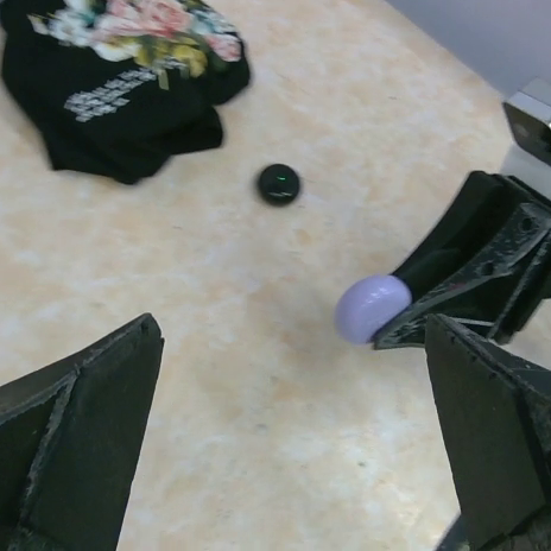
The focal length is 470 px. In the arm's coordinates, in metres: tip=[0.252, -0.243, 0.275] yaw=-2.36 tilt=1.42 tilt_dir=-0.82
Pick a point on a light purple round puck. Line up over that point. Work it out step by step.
Light purple round puck: at (375, 298)
Where the gripper would land: (230, 458)
Offset right in the picture ≈ 0.067 m
Offset up in the picture ≈ 0.066 m
Picture right, in the arm's axes = (cos(yaw), sin(yaw)) = (cos(-2.36), sin(-2.36)) = (-0.710, -0.704)
Picture up, in the arm's axes = (-sin(yaw), cos(yaw)) = (0.704, -0.710)
Move = offset right × picture right + offset up × picture up = 0.067 × (-0.710, -0.704) + 0.066 × (0.704, -0.710) = (-0.001, -0.094) m
Goal = tip + move = (0.252, -0.243) + (-0.001, -0.094) = (0.251, -0.337) m
Distance to move = √((-0.001)² + (-0.094)²) = 0.094 m
Lined up before the move (within 0.02 m)? 0.094 ≥ 0.02, so no
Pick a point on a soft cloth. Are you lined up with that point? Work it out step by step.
Soft cloth: at (120, 69)
Where the gripper would land: (230, 458)
Offset right in the picture ≈ -0.138 m
Offset up in the picture ≈ 0.327 m
Picture right, in the arm's axes = (cos(yaw), sin(yaw)) = (cos(-2.36), sin(-2.36)) = (-0.710, -0.704)
Picture up, in the arm's axes = (-sin(yaw), cos(yaw)) = (0.704, -0.710)
Move = offset right × picture right + offset up × picture up = -0.138 × (-0.710, -0.704) + 0.327 × (0.704, -0.710) = (0.328, -0.135) m
Goal = tip + move = (0.252, -0.243) + (0.328, -0.135) = (0.580, -0.378) m
Distance to move = √(0.328² + (-0.135)²) = 0.355 m
Lined up (within 0.02 m)? 0.355 ≥ 0.02, so no
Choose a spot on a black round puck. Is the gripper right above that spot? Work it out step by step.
Black round puck: at (278, 183)
Where the gripper would land: (230, 458)
Offset right in the picture ≈ 0.027 m
Offset up in the picture ≈ 0.264 m
Picture right, in the arm's axes = (cos(yaw), sin(yaw)) = (cos(-2.36), sin(-2.36)) = (-0.710, -0.704)
Picture up, in the arm's axes = (-sin(yaw), cos(yaw)) = (0.704, -0.710)
Move = offset right × picture right + offset up × picture up = 0.027 × (-0.710, -0.704) + 0.264 × (0.704, -0.710) = (0.167, -0.206) m
Goal = tip + move = (0.252, -0.243) + (0.167, -0.206) = (0.419, -0.449) m
Distance to move = √(0.167² + (-0.206)²) = 0.265 m
Lined up (within 0.02 m)? 0.265 ≥ 0.02, so no
